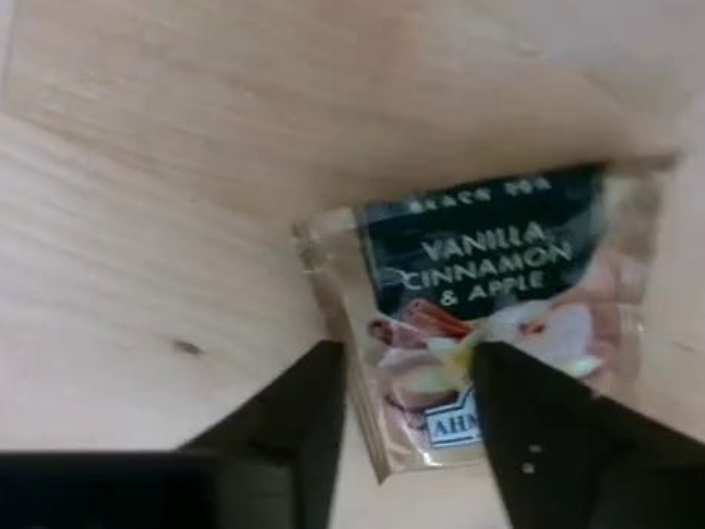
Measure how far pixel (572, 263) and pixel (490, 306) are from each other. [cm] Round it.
2 cm
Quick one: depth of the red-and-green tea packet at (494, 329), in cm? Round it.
10 cm
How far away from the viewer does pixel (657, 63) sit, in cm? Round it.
8 cm
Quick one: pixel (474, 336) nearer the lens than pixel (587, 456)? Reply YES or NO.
NO
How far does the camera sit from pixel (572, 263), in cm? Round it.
10 cm
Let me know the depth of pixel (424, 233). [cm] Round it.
10 cm
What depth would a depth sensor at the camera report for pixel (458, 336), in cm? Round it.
10 cm
